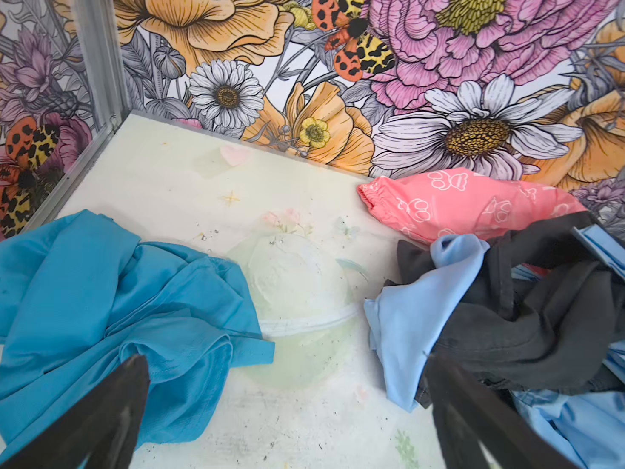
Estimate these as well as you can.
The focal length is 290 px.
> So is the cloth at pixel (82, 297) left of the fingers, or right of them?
Left
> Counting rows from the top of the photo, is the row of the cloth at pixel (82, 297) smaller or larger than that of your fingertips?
Smaller
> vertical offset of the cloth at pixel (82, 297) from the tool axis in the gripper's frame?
4.0 in down
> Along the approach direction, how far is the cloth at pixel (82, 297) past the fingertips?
~5.7 in
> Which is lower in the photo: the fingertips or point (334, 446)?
Point (334, 446)
